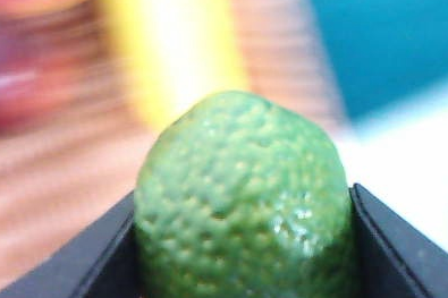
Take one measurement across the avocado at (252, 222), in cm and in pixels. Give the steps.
Physical size ≈ 4.3 cm
Edge pixels: (136, 234), (353, 213)
Size in the image = √((353 − 136)² + (234 − 213)²) = 218 px
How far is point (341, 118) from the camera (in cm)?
31.4
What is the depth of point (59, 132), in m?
0.279
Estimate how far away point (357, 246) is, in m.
0.106
